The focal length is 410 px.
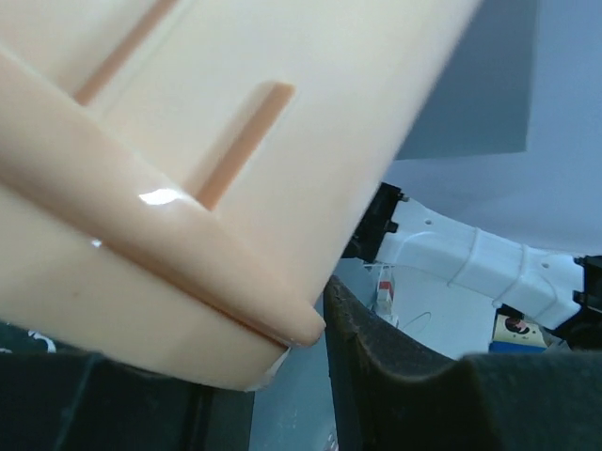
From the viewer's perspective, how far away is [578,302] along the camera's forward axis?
0.383m

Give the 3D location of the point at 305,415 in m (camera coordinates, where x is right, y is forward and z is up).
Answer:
(0.007, 0.652, -0.308)

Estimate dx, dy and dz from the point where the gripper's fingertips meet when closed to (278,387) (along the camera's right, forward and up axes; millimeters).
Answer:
(-27, 417, -208)

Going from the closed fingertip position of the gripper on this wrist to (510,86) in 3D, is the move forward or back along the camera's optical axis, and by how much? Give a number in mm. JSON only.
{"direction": "forward", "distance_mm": 169}

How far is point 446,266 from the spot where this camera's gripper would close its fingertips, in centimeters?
31.6

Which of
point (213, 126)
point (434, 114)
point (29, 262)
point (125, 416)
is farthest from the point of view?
point (434, 114)

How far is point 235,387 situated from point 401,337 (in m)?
0.036

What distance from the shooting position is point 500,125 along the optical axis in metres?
0.346

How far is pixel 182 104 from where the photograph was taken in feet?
0.252

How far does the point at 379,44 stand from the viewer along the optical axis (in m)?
0.109

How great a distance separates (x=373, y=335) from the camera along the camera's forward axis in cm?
8.6

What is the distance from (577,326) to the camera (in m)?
0.386

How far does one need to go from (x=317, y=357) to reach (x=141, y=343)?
63.4 centimetres

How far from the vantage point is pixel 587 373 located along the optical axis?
0.108ft

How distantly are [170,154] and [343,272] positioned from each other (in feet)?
2.204

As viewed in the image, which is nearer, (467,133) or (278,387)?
(467,133)

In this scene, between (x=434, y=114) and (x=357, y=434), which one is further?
(x=434, y=114)

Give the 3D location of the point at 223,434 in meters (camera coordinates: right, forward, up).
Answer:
(-0.014, 0.073, -0.038)

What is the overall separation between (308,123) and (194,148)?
3.0cm

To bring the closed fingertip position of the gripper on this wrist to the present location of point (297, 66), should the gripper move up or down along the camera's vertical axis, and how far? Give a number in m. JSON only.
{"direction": "up", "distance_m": 0.056}

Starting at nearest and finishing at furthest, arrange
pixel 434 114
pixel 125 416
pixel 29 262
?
pixel 125 416 → pixel 29 262 → pixel 434 114

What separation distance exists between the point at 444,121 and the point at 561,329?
236mm

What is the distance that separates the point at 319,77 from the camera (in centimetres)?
9.7

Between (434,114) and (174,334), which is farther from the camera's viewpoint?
(434,114)

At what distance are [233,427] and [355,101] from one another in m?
0.082

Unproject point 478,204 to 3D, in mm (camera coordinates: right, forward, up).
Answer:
(305, 700, 36)

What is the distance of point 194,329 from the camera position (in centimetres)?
7.9
